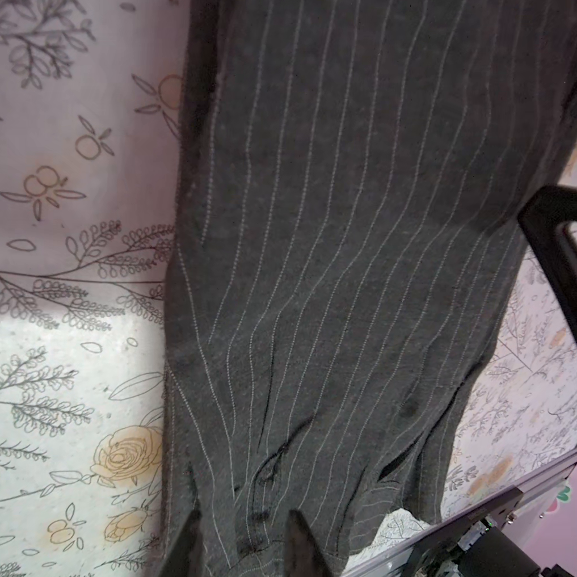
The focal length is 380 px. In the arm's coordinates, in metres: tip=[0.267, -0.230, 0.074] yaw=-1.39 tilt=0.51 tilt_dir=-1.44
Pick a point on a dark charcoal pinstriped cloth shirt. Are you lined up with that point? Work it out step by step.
Dark charcoal pinstriped cloth shirt: pixel (392, 84)
Where the gripper would land: (164, 391)
Gap right in the picture ≈ 0.073 m
Gap up in the picture ≈ 0.092 m
Picture right, in the arm's axes = (cos(yaw), sin(yaw)) = (cos(-1.39), sin(-1.39)) = (0.180, -0.984)
Picture up, in the arm's axes = (-sin(yaw), cos(yaw)) = (0.984, 0.180)
Move = gap right · picture right + gap up · picture up = 0.073 · (0.180, -0.984) + 0.092 · (0.984, 0.180) = (0.104, -0.055) m
Goal = tip + move = (0.267, -0.230) + (0.104, -0.055) = (0.371, -0.285) m
Distance to move = √(0.104² + (-0.055)²) = 0.118 m
Lined up (within 0.02 m)? 0.118 ≥ 0.02, so no
